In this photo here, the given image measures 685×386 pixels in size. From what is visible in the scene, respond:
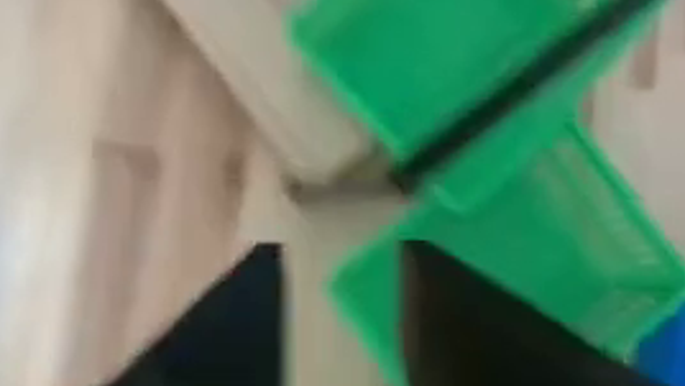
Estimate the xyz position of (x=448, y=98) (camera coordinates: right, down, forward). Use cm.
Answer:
(5.2, -4.8, 42.1)

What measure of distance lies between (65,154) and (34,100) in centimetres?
3.3

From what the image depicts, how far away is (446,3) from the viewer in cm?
42.8

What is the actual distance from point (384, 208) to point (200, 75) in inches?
4.79

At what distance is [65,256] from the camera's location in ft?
1.352

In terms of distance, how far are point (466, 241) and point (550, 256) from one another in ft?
0.158

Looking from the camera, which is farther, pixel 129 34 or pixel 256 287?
pixel 129 34

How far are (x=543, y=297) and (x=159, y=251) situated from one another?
20.4cm

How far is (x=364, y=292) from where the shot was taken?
0.400 m

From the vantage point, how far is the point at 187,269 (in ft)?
1.393

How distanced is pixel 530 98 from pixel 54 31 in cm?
25.7

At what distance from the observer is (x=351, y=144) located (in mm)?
406

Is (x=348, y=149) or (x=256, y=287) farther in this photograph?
(x=348, y=149)

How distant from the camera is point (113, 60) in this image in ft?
1.411

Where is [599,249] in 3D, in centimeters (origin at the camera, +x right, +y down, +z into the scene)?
(13.5, 2.9, 45.8)

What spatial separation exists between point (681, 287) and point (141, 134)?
0.911 ft

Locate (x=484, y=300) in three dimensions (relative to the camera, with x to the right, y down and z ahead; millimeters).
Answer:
(14, 11, 89)

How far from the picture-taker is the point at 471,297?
0.089 m

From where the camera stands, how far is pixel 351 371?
0.435 meters

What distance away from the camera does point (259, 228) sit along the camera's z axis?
435 millimetres
